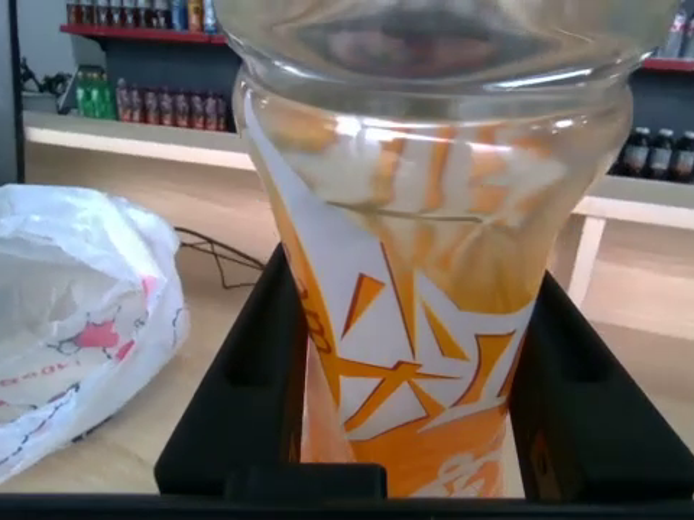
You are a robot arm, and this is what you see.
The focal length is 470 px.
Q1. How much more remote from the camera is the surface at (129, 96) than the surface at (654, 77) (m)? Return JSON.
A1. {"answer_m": 0.377}

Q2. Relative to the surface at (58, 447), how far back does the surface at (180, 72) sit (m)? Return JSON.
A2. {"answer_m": 1.806}

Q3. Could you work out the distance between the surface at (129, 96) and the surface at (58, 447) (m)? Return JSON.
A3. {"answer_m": 2.001}

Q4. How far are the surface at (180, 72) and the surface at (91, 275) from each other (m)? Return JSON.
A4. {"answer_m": 1.906}

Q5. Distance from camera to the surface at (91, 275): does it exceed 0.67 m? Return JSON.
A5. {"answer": false}

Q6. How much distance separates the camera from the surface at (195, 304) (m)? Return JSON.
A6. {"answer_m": 0.580}

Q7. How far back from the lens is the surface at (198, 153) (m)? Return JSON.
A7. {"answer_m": 0.577}

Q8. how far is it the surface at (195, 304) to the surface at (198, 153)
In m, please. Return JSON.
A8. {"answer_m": 0.183}

